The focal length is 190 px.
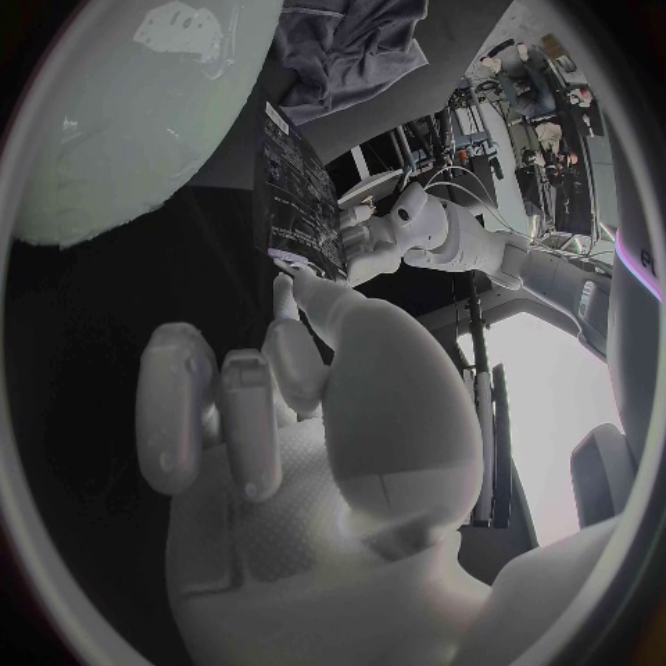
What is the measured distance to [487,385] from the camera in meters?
0.426

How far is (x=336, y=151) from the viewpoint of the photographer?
1.520 ft

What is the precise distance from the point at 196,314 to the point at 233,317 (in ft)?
0.563

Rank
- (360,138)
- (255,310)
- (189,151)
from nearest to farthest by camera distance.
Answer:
(189,151) < (360,138) < (255,310)

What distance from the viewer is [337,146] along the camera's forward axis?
43.9 centimetres

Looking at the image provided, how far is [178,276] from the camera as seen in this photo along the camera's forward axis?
479mm

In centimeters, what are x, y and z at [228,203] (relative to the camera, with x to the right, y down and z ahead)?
(-47.0, -49.0, 73.2)

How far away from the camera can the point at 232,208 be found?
2.468 ft

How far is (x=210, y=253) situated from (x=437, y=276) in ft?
9.172

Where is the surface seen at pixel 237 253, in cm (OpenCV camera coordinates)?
(-40.5, -28.6, 76.0)

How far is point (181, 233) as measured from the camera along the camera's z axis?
496 mm

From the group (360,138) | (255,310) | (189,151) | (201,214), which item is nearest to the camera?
(189,151)

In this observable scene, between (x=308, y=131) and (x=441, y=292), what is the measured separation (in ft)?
9.307

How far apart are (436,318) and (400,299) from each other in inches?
23.90

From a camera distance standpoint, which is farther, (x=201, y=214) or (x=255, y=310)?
(x=255, y=310)

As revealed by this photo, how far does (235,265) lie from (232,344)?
284 millimetres

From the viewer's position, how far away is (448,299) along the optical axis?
251.6cm

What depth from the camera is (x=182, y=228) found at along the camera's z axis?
501 mm

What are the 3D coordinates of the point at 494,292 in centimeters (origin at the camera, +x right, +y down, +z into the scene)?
(275.3, -52.7, 231.3)

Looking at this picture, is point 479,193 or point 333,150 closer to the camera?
point 333,150

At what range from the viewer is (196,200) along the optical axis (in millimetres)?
560

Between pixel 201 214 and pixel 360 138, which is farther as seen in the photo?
pixel 201 214

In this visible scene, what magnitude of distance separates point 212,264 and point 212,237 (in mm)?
96
